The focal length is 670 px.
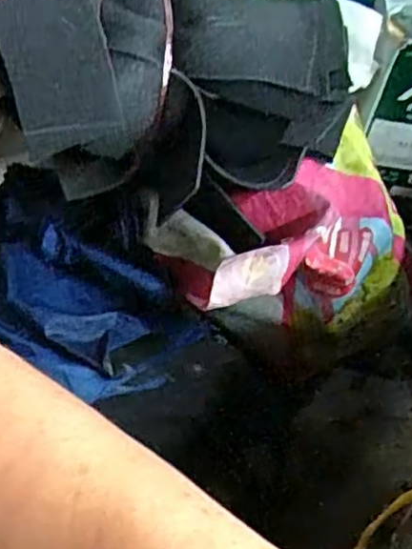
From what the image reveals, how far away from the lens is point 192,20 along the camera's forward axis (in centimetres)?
50.8

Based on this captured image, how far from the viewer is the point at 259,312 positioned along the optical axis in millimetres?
567

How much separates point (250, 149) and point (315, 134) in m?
0.051

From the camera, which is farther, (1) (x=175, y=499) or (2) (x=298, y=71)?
(2) (x=298, y=71)

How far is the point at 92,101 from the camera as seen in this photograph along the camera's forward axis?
460mm

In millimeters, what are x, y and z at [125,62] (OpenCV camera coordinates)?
(-57, -146, 486)

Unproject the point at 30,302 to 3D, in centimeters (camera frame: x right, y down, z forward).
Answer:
(-12.5, 2.1, 47.3)

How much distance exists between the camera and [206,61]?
19.81 inches

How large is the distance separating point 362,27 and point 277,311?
258mm

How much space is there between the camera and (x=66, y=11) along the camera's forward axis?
0.478m

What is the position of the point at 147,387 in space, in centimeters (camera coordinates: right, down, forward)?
(-4.3, 8.4, 48.4)

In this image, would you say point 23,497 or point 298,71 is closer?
point 23,497

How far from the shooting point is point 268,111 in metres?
0.515

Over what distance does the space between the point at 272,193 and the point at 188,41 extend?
0.411 feet

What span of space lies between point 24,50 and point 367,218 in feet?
0.941

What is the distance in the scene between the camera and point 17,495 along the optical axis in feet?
0.767

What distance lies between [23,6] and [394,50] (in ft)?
1.076

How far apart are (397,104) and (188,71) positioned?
25.3 cm

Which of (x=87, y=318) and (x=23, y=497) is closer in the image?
(x=23, y=497)

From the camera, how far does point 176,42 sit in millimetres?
501

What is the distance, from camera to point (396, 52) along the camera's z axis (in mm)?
627
